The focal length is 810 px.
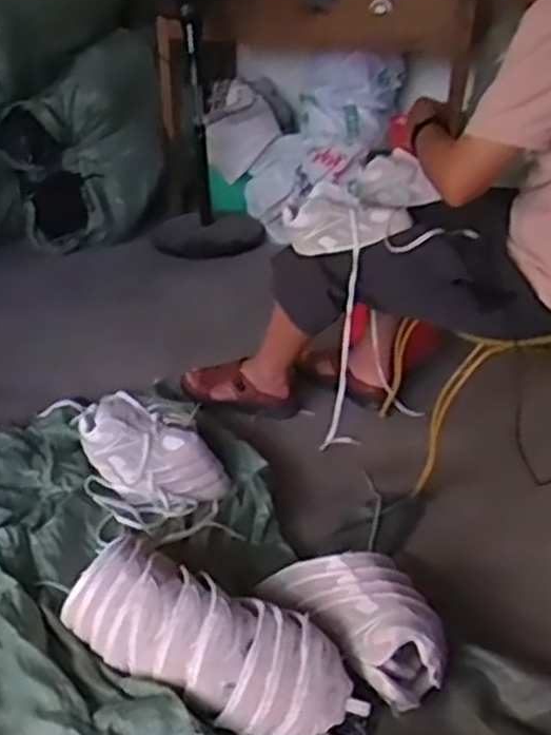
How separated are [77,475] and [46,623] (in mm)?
461

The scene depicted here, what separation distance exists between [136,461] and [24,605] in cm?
41.6

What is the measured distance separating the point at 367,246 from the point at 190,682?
894 mm

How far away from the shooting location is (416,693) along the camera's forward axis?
1.095 m

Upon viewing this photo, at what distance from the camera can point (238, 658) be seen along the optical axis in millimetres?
1022

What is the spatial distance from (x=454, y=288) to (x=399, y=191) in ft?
1.216

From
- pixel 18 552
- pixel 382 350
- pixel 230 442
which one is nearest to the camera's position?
pixel 18 552

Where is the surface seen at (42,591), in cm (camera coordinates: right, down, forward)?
(-37.2, 35.6, 126.6)

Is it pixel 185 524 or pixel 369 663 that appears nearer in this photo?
pixel 369 663

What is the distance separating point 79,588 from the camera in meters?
1.176

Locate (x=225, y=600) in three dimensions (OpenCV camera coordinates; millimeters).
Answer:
(-67, 315, 1081)

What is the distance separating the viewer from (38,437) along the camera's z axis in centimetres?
177.4

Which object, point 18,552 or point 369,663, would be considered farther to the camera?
point 18,552

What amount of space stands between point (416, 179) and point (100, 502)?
967mm

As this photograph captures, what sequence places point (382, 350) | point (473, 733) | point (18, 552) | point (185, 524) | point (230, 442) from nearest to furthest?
point (473, 733), point (18, 552), point (185, 524), point (230, 442), point (382, 350)

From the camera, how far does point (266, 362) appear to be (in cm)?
185.4

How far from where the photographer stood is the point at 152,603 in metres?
1.085

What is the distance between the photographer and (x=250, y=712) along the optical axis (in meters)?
1.018

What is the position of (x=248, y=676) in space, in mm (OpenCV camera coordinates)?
(-35, 394, 1016)

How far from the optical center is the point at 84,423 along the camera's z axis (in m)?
1.575

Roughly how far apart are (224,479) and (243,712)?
0.643 metres

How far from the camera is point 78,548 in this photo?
4.536 ft

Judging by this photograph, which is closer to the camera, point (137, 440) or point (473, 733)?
point (473, 733)
